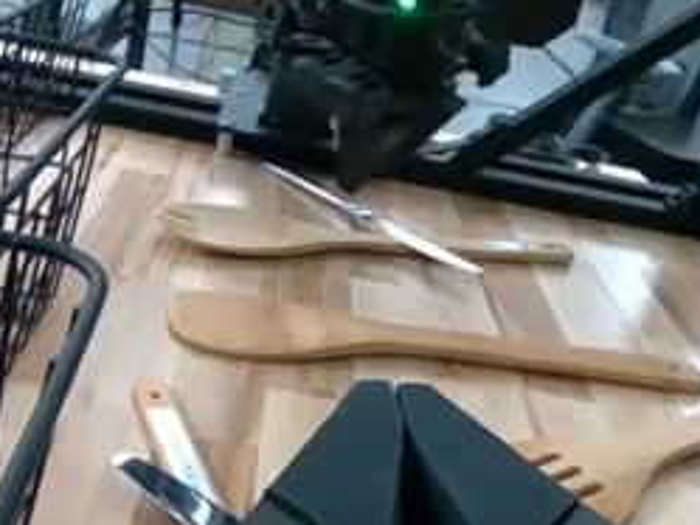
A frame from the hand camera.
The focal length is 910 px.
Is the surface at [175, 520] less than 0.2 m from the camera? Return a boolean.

False

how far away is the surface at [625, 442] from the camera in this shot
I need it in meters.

Approximately 0.459 m.

